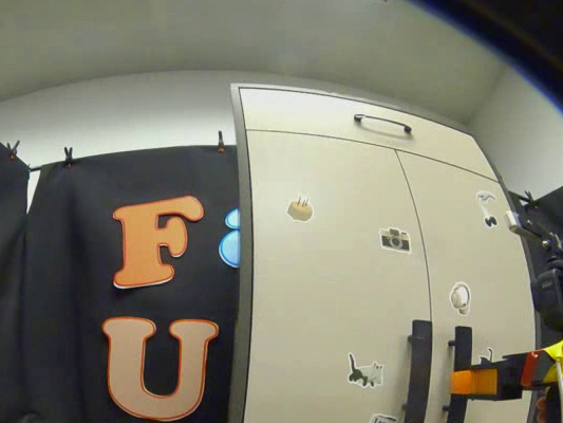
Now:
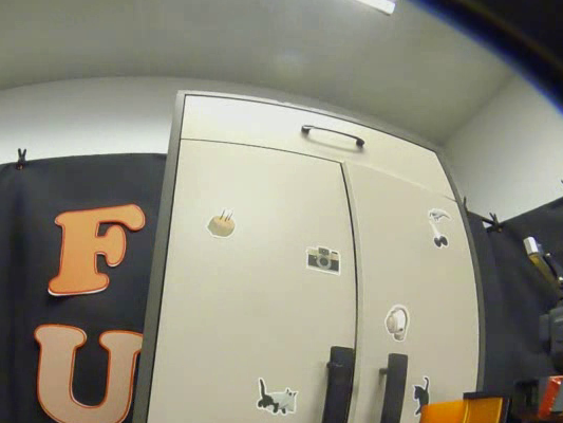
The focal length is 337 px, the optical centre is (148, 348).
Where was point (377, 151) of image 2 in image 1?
[423, 137]
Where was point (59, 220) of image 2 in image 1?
[117, 214]
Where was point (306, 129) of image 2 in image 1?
[358, 118]
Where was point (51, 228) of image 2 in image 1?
[109, 223]
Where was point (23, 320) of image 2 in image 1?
[89, 315]
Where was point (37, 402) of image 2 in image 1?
[108, 395]
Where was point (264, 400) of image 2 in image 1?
[354, 374]
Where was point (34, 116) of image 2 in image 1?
[75, 115]
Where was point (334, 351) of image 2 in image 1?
[415, 324]
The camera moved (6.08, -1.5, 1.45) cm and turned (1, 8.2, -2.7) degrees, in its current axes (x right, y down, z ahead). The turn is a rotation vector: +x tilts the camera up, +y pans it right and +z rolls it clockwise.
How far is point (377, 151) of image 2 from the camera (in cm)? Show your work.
Same point in image 1: (423, 137)
Lens distortion: too large to triangulate
Estimated depth ~ 39.2 cm
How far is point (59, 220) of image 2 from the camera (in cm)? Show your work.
Same point in image 1: (117, 214)
Lens distortion: too large to triangulate
Estimated depth ~ 95.8 cm
